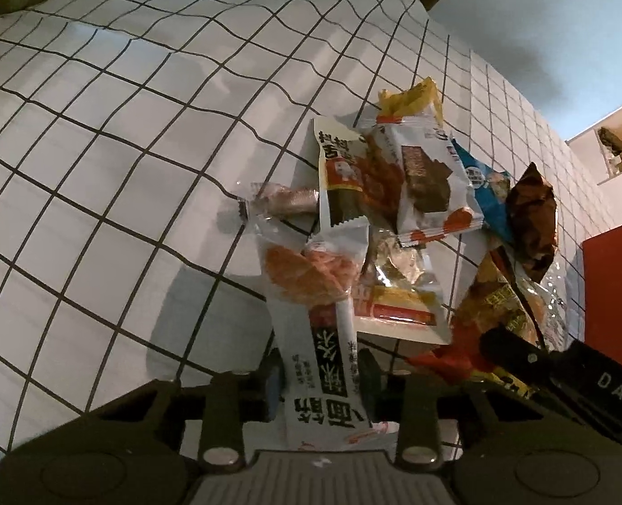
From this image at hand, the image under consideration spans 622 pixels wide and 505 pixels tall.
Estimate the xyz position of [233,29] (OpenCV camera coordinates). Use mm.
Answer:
(-62, -179, 223)

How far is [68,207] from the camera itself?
0.142 m

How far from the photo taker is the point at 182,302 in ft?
0.501

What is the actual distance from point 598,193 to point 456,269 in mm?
514

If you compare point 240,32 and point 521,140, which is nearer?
point 240,32

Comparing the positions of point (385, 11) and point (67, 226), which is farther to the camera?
point (385, 11)

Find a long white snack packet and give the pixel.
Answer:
[319, 336]

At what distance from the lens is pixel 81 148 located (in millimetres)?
153

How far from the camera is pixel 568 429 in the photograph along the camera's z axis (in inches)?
2.05

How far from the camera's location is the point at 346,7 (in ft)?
0.956

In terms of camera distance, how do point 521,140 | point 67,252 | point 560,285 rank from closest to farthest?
point 67,252 < point 560,285 < point 521,140

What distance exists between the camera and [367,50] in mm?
280

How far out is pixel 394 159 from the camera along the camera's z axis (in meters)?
0.201

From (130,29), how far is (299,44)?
13.9 centimetres

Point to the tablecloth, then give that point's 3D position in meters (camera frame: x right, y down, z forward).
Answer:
(97, 154), at (-0.119, -0.056, 0.156)

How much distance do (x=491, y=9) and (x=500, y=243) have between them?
97.0cm

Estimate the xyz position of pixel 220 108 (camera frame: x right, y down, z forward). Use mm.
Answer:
(-57, -91, 194)

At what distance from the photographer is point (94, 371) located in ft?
0.410

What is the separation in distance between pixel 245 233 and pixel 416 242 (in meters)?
0.101
